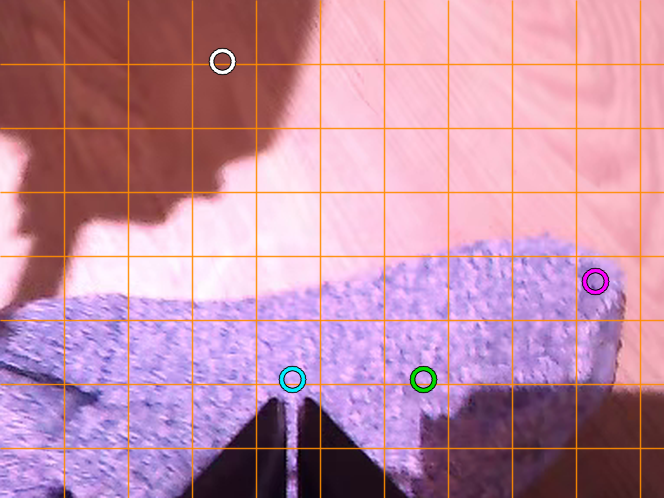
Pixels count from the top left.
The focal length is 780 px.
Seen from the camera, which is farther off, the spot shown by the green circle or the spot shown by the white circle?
The spot shown by the white circle.
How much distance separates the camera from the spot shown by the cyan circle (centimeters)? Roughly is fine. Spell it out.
Twenty-six centimetres.
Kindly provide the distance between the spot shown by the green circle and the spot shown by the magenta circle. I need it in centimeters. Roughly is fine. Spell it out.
Six centimetres.
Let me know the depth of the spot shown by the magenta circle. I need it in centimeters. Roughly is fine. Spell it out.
Twenty-four centimetres.
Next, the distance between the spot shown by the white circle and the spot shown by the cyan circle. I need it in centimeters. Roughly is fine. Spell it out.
Thirteen centimetres.
